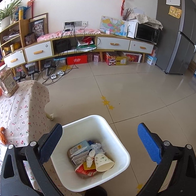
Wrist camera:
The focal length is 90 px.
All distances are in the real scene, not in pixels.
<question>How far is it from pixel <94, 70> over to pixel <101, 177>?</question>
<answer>1032mm</answer>
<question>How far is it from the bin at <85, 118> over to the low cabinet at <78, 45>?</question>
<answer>1023mm</answer>
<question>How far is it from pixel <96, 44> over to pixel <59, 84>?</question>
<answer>663mm</answer>
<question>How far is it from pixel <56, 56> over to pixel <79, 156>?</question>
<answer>1136mm</answer>
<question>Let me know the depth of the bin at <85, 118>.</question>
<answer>324mm</answer>
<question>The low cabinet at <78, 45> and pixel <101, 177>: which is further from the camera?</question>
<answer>the low cabinet at <78, 45></answer>
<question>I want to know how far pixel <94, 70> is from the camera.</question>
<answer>1078mm</answer>
